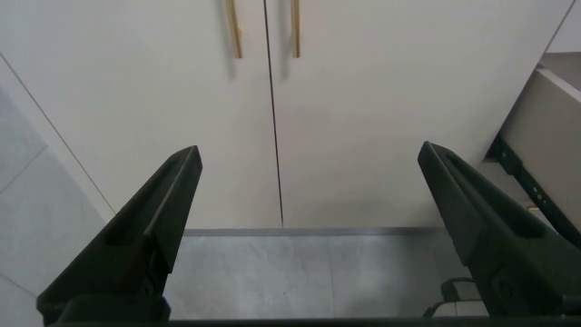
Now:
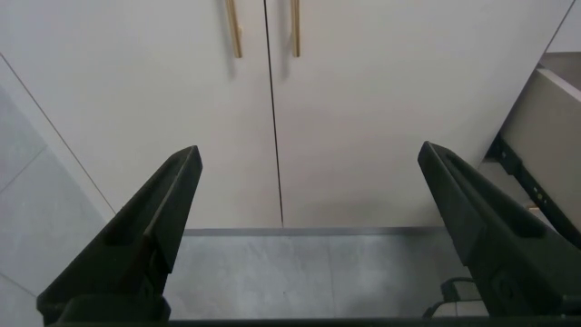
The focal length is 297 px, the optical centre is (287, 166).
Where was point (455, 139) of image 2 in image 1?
[455, 139]
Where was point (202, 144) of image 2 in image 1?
[203, 144]
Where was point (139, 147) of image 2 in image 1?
[139, 147]
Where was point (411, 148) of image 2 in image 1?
[412, 149]
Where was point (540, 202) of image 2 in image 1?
[540, 202]
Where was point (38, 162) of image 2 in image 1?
[38, 162]
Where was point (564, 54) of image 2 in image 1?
[564, 55]
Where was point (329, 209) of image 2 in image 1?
[329, 209]
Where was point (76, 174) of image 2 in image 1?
[76, 175]
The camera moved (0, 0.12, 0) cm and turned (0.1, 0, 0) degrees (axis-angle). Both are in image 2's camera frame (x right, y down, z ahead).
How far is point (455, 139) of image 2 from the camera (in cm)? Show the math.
Match in image 1: (455, 139)
Lens distortion: small
With the camera's turn undone = (455, 139) rotated by (-0.1, 0, 0) degrees = (455, 140)
Parallax in y = 140 - 139 = 1 px, too small to triangulate
Estimated depth ≈ 52.6 cm
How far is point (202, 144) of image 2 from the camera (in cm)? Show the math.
Match in image 1: (203, 144)
Lens distortion: small
With the camera's turn undone = (203, 144) rotated by (-0.1, 0, 0) degrees = (203, 145)
Parallax in x = 203 - 202 = 1 px, too small to triangulate
Estimated depth ≈ 53.2 cm
